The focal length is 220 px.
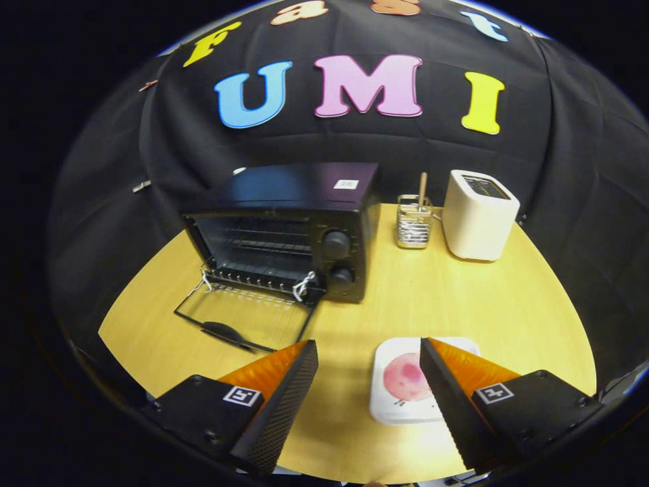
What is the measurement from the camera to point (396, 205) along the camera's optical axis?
62.4 cm

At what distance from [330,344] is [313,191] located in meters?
0.254

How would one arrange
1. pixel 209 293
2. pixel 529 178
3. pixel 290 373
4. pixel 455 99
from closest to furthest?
pixel 290 373 → pixel 209 293 → pixel 455 99 → pixel 529 178

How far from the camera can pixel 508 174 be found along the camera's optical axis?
24.56 inches

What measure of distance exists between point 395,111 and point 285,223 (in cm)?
55.2

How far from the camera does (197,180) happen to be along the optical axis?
848 millimetres

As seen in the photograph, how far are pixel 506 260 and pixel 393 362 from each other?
0.360 meters

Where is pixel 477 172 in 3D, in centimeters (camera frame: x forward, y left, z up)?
(65.6, -56.3, 32.8)

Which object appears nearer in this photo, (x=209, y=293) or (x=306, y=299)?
(x=306, y=299)

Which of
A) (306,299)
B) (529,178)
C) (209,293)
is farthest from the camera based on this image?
(529,178)

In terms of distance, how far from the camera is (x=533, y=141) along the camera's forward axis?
0.487 meters

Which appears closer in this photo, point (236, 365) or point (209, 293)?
point (236, 365)

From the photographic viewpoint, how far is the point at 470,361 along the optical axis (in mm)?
84

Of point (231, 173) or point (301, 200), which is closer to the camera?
point (301, 200)

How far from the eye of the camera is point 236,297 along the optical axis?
0.402 m

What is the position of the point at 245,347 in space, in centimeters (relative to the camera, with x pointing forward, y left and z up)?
(30.7, 13.7, -18.6)

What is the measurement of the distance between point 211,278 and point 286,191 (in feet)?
0.881

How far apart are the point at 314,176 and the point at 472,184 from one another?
0.352m

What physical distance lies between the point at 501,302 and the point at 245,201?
0.463 meters

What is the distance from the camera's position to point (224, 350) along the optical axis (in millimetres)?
305

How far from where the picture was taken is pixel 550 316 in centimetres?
21.6

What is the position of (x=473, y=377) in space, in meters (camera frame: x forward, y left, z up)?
(0.068, -0.066, -0.074)

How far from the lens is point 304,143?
0.726m
